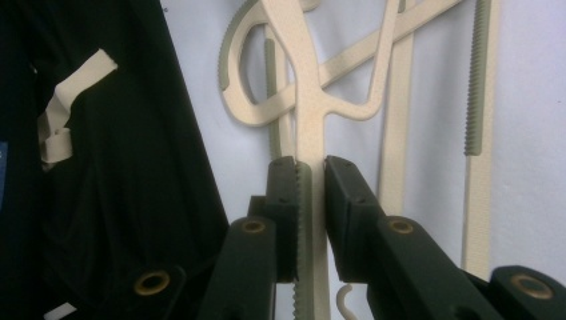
The distance from the camera to pixel <470, 236> is 5.8 inches.
Between pixel <419, 110> and pixel <519, 279>, the one more in the foreground is pixel <519, 279>.
The direct distance between pixel <474, 88> and pixel <519, 279> works out to 5.5 inches.
The distance from the camera to pixel <474, 88> comes out to 6.4 inches.
Looking through the camera, pixel <389, 114> is about 6.3 inches away.
Pixel <518, 150> lies at roughly 6.1 inches from the camera.
The distance from pixel <451, 167> to pixel <389, 114> is 1.7 inches.
The z-distance from the camera to pixel <451, 167> is 6.2 inches.
